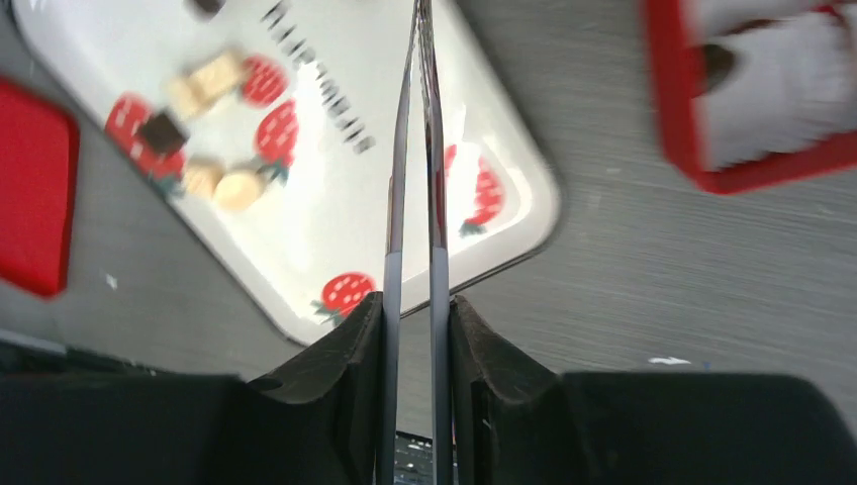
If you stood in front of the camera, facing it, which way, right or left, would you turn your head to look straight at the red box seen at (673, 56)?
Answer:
left
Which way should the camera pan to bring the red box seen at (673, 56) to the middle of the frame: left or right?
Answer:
right
